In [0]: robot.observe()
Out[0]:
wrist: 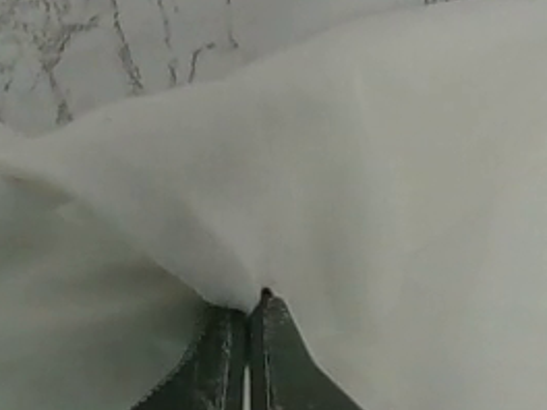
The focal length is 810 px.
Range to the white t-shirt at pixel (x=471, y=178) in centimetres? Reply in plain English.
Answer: 18.2 cm from the camera.
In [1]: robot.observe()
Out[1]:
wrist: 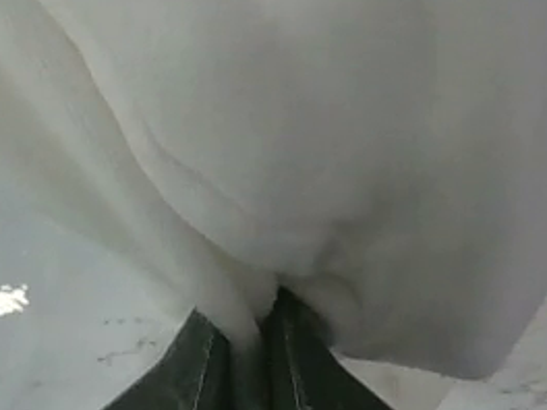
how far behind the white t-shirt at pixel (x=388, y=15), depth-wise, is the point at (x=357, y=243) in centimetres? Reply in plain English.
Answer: 2.5 cm farther.
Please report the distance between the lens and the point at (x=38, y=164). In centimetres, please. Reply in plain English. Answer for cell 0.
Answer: The camera is 12.5 cm from the point at (x=38, y=164).
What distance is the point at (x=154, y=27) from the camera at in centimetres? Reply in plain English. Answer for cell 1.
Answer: 10.7 cm, roughly.
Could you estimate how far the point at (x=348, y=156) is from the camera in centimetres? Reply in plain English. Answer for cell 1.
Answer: Close to 11.9 cm.
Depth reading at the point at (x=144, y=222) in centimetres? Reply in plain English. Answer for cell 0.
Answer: 13.6 cm, roughly.
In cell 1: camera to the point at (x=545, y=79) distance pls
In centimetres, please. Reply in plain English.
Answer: Depth: 11.0 cm.
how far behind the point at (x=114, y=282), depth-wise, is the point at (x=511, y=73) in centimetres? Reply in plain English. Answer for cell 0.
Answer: Roughly 4.3 cm farther from the camera.
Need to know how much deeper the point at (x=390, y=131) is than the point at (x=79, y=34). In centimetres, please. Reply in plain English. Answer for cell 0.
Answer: I'd say 3.0 cm.
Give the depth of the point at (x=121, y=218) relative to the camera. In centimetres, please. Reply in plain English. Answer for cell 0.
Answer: It's about 13.4 cm away.
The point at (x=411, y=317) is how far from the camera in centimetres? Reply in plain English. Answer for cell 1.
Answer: Roughly 14.4 cm from the viewpoint.
